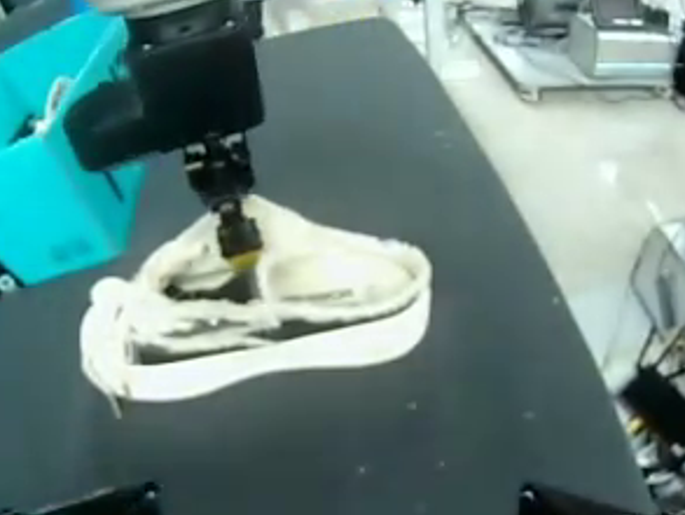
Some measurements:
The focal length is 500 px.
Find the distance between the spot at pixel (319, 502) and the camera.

Around 282 mm.

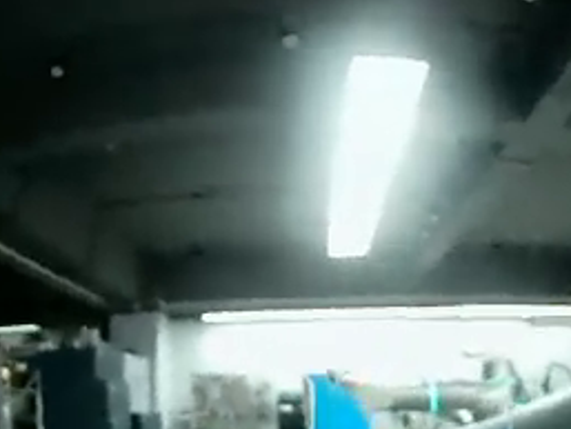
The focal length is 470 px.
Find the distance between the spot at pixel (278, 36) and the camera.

Around 2466 mm.

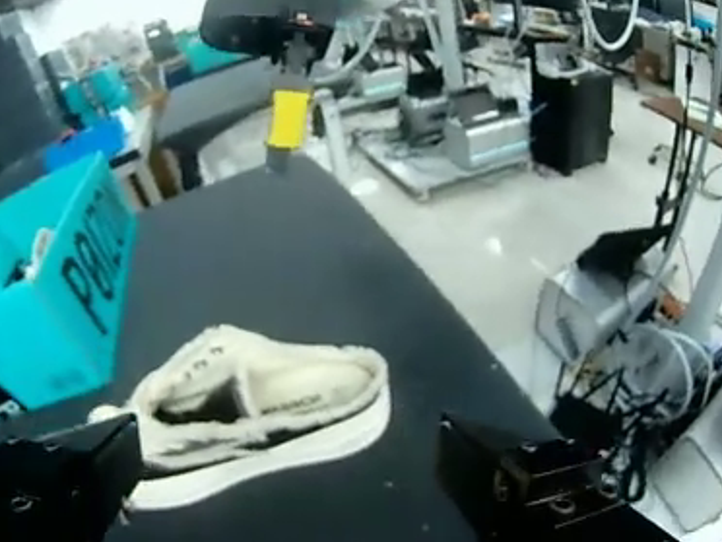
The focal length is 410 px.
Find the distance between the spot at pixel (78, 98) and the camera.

Around 1455 mm.

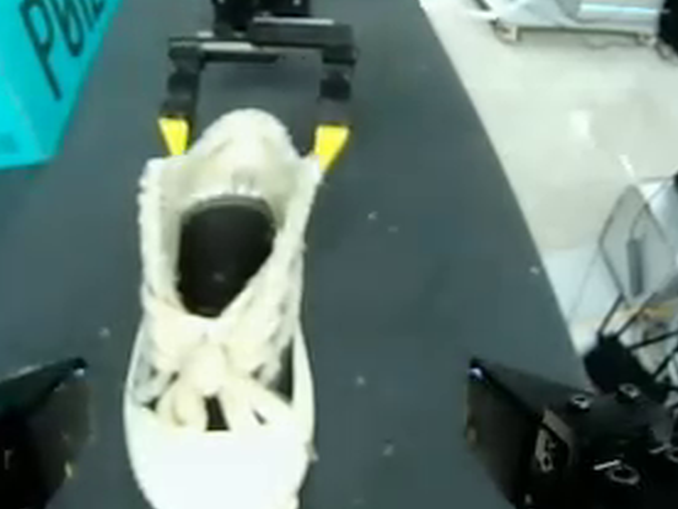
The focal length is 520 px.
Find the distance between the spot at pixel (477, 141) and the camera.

Around 405 mm.

